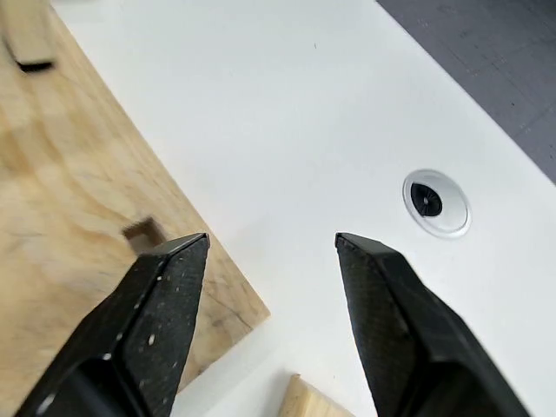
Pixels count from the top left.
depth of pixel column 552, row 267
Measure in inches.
It's 9.2 inches away.
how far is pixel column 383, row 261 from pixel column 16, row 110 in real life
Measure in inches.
roughly 7.5 inches
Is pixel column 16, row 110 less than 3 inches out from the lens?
No
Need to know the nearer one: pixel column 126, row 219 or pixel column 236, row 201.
Pixel column 126, row 219 is nearer the lens.
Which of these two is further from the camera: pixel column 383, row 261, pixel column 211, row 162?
Looks like pixel column 211, row 162.
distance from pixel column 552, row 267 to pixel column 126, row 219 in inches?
The distance is about 13.4 inches.
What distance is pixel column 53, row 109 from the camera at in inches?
It's roughly 5.6 inches from the lens.
